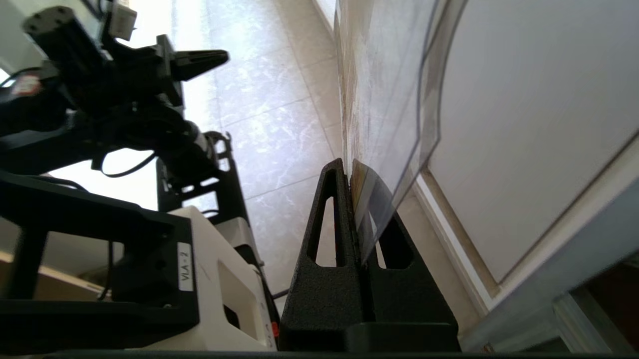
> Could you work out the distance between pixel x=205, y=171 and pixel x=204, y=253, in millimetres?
Looks like 335 mm.
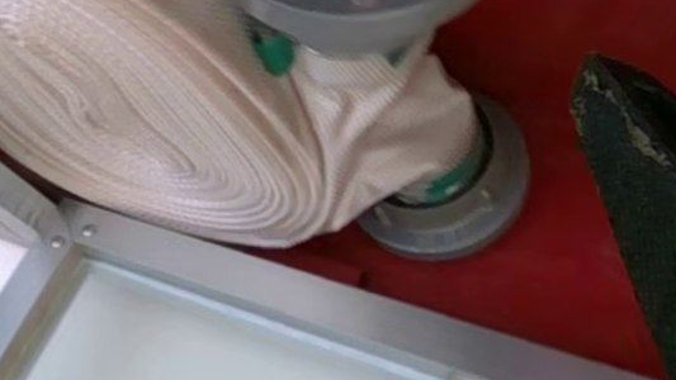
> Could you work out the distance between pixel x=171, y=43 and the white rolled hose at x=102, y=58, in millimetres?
Looks like 46 mm.
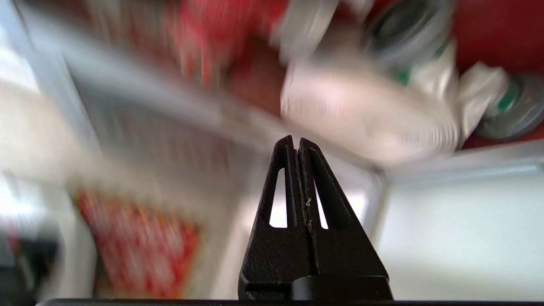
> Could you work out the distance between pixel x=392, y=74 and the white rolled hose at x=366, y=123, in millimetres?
Looks like 95 mm.
